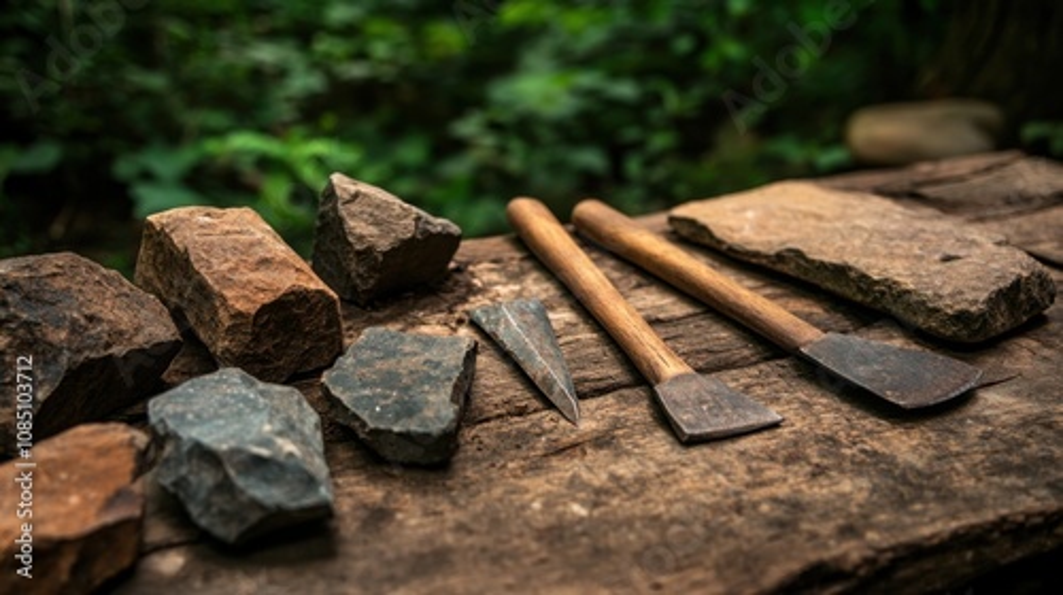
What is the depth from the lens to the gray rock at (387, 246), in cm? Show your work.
Opposite edges: (318, 208), (448, 269)
Actual size across the line of sight ≈ 10.6 cm
Size in the image = √((448 − 318)² + (269 − 208)²) = 144 px
Focal length ≈ 1110 px
Distance from the camera = focal length × actual size / size in the image = 1110 × 10.6 / 144 = 81.7 cm
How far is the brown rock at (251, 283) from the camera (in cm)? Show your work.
Opposite edges: (163, 211), (322, 369)
Actual size across the line of sight ≈ 14.7 cm
Size in the image = √((322 − 163)² + (369 − 211)²) = 224 px
Distance from the camera = focal length × actual size / size in the image = 1110 × 14.7 / 224 = 72.8 cm
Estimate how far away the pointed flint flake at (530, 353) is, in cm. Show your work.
Opposite edges: (470, 308), (579, 420)
Actual size across the line of sight ≈ 10.8 cm
Size in the image = √((579 − 470)² + (420 − 308)²) = 156 px
Distance from the camera = focal length × actual size / size in the image = 1110 × 10.8 / 156 = 76.8 cm
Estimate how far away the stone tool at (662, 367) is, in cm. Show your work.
Opposite edges: (507, 204), (759, 430)
Actual size across the line of sight ≈ 22.9 cm
Size in the image = √((759 − 507)² + (430 − 204)²) = 338 px
Distance from the camera = focal length × actual size / size in the image = 1110 × 22.9 / 338 = 75.2 cm
